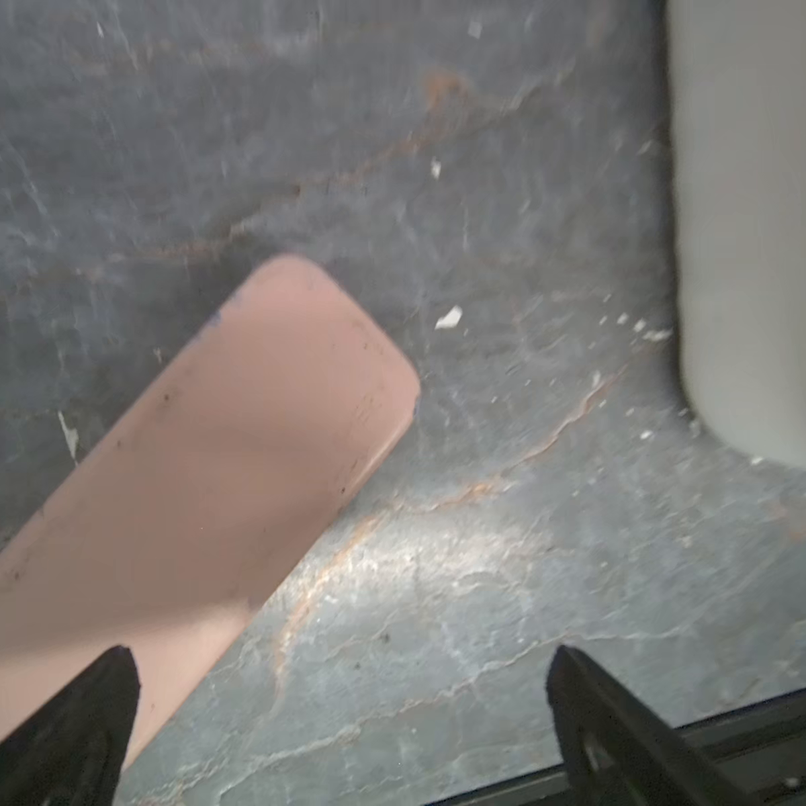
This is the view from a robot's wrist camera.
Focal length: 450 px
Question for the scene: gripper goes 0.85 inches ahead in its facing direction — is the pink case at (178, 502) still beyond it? yes
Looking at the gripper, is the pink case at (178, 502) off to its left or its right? left
